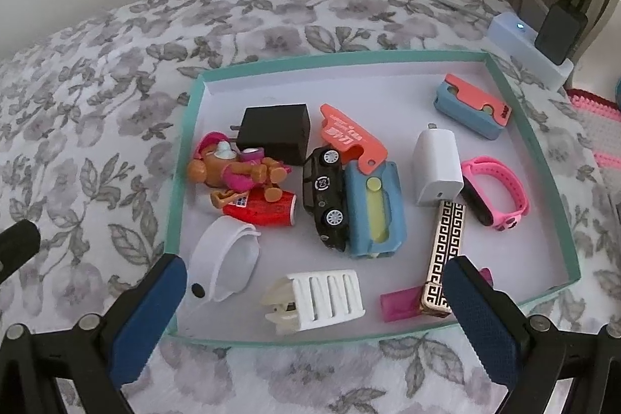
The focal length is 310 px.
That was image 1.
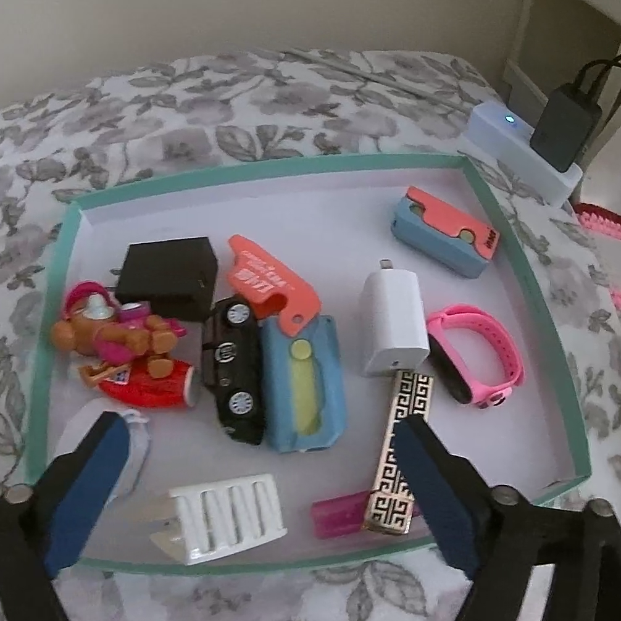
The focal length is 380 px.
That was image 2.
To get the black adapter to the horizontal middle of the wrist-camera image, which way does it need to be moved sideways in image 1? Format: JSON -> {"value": "left"}
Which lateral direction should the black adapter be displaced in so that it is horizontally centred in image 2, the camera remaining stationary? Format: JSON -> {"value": "right"}
